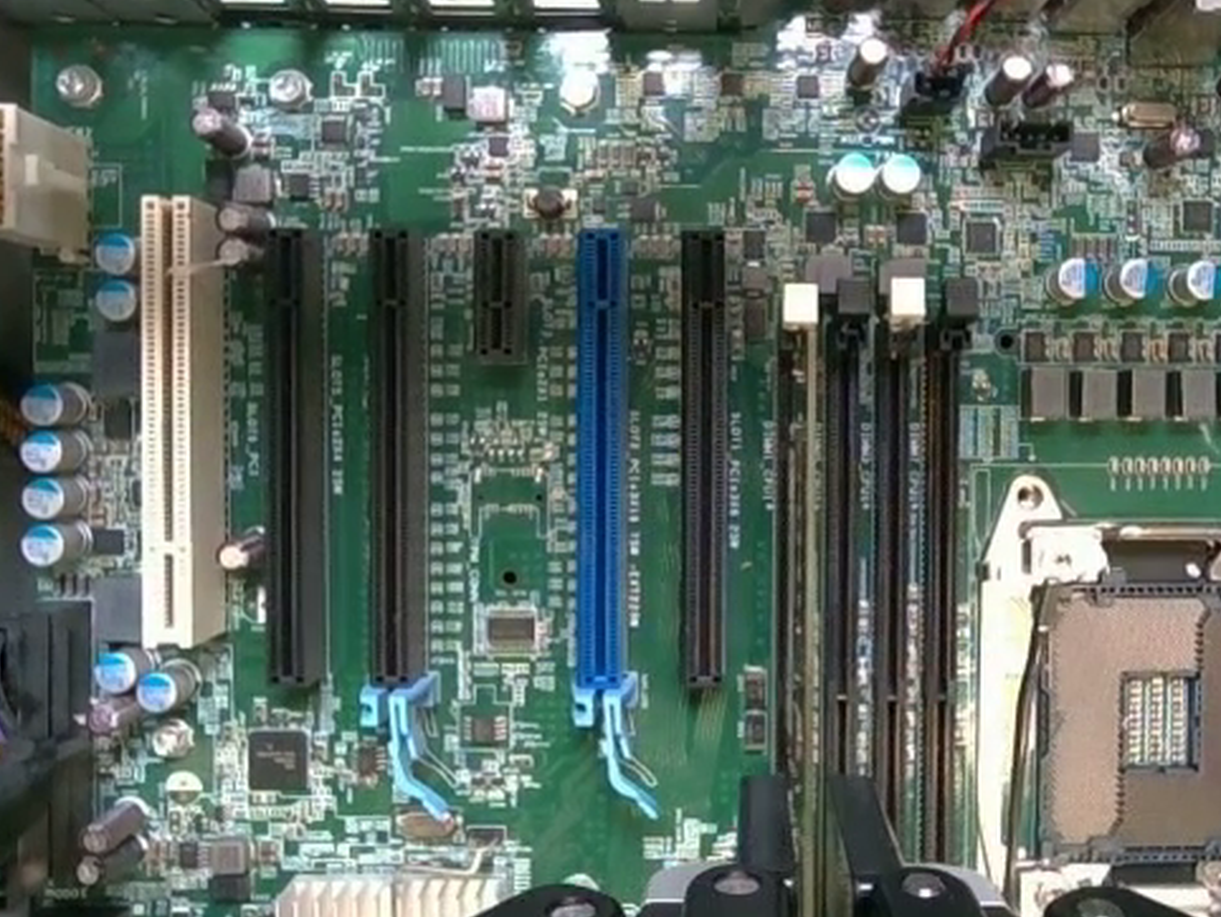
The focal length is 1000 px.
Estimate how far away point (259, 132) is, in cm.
20.1
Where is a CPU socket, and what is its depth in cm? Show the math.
Pixel: (1153, 702)
Edges: (1152, 860), (1158, 587)
Span in pixels = sqrt((1158 - 1152)^2 + (860 - 587)^2) = 273 px
Actual span: about 5.8 cm
Distance = focal length * actual span / span in pixels = 1000 * 5.8 / 273 = 21.2 cm
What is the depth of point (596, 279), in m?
0.196
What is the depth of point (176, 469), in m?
0.188
